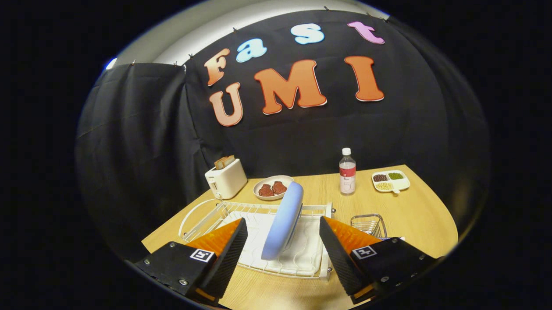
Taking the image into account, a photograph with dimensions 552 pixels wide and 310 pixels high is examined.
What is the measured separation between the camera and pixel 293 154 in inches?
31.68

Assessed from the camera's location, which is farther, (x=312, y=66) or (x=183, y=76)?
(x=183, y=76)

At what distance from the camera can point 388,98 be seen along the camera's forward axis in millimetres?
499

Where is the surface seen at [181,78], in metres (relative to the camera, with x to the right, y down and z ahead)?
(-0.774, -0.731, 0.809)

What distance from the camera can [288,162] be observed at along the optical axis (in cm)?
83.5

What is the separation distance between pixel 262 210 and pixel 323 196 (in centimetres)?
23.5

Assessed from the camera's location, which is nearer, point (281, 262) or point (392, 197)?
point (281, 262)

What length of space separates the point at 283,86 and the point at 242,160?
596 millimetres

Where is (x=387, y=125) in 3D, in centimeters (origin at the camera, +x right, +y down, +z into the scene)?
(56.1, -18.2, 55.3)

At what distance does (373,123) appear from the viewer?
0.583 m

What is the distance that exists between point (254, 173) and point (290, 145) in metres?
0.348

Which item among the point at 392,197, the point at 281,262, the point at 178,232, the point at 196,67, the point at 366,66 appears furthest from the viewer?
the point at 196,67

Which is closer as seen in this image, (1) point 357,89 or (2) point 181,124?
(1) point 357,89

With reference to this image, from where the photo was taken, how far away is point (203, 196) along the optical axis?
721 millimetres

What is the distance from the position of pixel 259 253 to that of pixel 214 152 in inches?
35.45

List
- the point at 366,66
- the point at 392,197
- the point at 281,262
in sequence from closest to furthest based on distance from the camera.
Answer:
the point at 281,262 < the point at 392,197 < the point at 366,66

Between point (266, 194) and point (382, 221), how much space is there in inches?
18.43

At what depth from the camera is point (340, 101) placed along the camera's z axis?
2.008 ft

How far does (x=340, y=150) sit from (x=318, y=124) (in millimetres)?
195

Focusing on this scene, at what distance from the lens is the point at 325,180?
61.0 cm

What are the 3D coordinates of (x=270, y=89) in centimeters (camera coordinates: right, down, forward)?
(-3.4, -41.4, 71.5)

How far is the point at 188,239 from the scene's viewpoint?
0.942ft

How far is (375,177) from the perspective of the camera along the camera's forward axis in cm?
48.7
